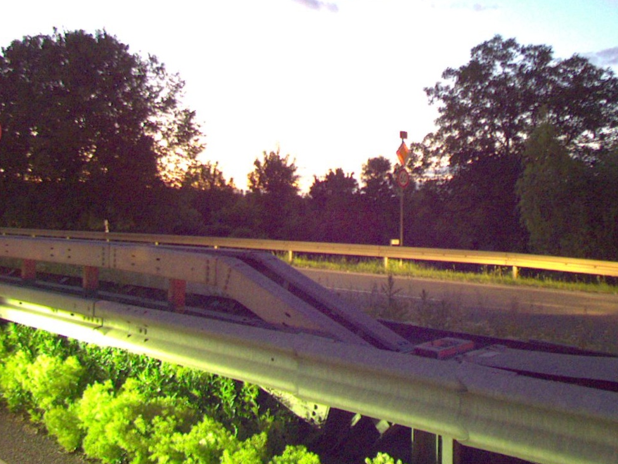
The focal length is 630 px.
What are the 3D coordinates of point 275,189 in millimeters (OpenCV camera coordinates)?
(-2144, -2713, 41264)

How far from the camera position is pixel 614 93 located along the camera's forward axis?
31483 mm

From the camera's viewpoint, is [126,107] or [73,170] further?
[126,107]

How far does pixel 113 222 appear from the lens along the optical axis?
35.3 meters

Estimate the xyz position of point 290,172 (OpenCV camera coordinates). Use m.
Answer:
(-1.17, -3.88, 41.72)

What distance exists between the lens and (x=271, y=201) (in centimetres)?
4200

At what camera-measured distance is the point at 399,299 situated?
11829 mm

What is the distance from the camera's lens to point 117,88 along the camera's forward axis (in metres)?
35.0

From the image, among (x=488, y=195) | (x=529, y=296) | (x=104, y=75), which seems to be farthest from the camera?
(x=104, y=75)

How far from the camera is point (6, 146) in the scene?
3710 centimetres

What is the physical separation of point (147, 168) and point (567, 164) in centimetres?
2512

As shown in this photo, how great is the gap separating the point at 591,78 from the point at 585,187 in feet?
58.0

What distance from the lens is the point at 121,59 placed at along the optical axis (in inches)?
1422

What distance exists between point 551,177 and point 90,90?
74.5 ft

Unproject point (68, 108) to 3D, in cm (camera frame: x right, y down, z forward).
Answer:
(-1237, -620, 3264)

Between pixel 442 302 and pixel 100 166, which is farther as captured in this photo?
pixel 100 166

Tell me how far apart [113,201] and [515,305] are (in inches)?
1198

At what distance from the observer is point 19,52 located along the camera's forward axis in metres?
38.1

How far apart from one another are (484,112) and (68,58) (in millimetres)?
22706

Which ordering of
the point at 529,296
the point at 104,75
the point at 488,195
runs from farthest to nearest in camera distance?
1. the point at 104,75
2. the point at 488,195
3. the point at 529,296

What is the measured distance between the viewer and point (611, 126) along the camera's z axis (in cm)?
3176

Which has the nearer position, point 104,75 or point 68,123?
point 68,123

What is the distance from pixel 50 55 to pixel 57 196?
7827mm
